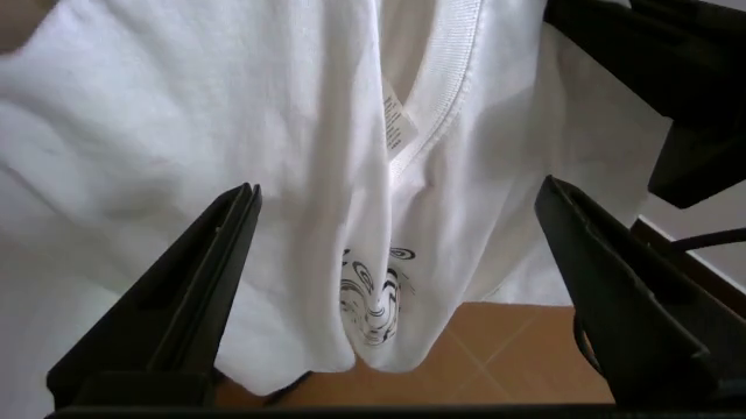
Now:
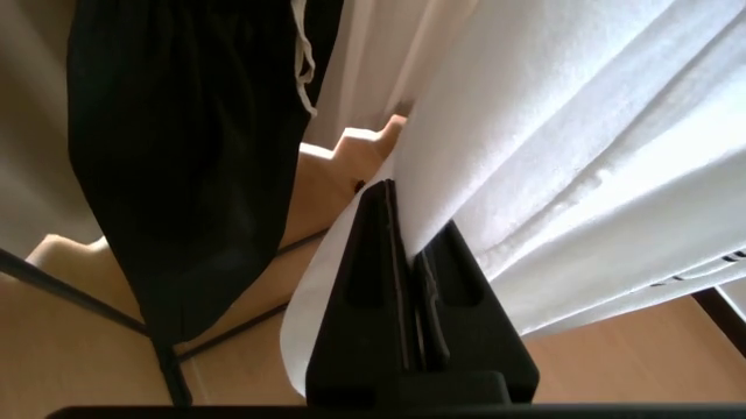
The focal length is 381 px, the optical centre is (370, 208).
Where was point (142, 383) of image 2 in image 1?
out of view
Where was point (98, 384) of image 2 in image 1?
out of view
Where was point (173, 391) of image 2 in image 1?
out of view
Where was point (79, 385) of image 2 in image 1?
out of view
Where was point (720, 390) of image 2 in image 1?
out of view
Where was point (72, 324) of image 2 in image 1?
out of view
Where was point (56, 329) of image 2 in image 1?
out of view
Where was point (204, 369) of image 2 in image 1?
out of view
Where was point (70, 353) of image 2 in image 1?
out of view
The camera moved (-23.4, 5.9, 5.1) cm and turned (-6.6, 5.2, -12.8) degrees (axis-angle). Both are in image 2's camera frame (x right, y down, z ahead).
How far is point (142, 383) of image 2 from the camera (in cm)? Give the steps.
Match in image 1: out of view, so can't triangulate
Depth ≈ 109.0 cm
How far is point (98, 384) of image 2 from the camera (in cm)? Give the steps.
Match in image 1: out of view, so can't triangulate
Depth ≈ 107.6 cm
